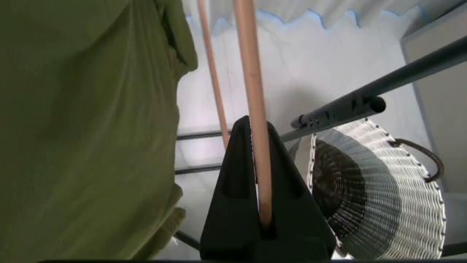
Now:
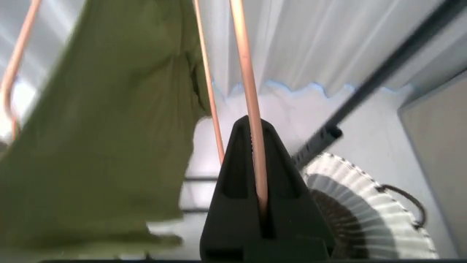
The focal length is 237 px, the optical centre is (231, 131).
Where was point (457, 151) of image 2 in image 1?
[462, 85]
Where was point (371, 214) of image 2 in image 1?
[375, 163]
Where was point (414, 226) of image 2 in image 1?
[425, 178]
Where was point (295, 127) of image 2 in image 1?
[289, 68]
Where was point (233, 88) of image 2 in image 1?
[215, 23]
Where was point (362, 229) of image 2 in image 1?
[362, 175]
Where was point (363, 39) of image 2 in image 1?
out of view
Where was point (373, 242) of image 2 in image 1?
[372, 187]
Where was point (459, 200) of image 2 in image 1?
[453, 134]
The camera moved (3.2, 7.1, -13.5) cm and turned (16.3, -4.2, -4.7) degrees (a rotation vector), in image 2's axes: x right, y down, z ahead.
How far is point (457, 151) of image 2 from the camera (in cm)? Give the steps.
In image 1: (462, 85)
Lens distortion: too large to triangulate
Depth by eye ≈ 106.9 cm
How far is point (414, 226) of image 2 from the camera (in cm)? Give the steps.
In image 1: (425, 178)
Lens distortion: small
Without the rotation = (425, 178) rotated by (-16.3, 4.2, 4.7) degrees = (474, 282)
Disparity in x = 474 − 414 = 60 px
Pixels from centre = 474 − 231 = 243 px
Depth = (focal length × move right − pixels from centre × move ahead) / disparity = (237 × 3.2 − 243 × (-13.5)) / 60 = (758.4 − (-3280.5)) / 60 = 4038.9 / 60 = 67.3 cm
